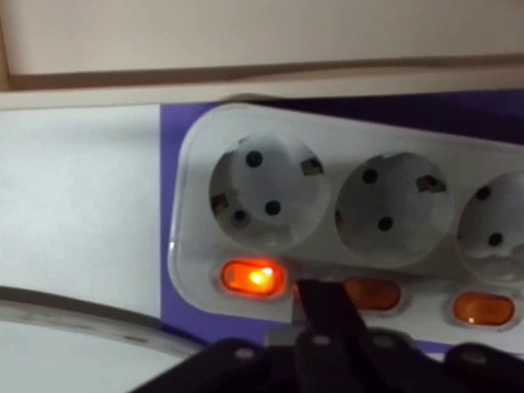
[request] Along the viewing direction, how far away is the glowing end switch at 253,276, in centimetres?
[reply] 19.4 cm
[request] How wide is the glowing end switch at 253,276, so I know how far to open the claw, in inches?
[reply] 0.6 in
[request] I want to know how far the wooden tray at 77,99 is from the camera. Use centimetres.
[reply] 19.5 cm
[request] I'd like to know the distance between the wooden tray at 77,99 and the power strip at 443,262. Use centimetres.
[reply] 14.0 cm
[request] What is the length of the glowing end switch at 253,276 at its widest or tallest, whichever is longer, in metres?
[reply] 0.024 m
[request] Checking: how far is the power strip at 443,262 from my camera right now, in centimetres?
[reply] 19.1 cm
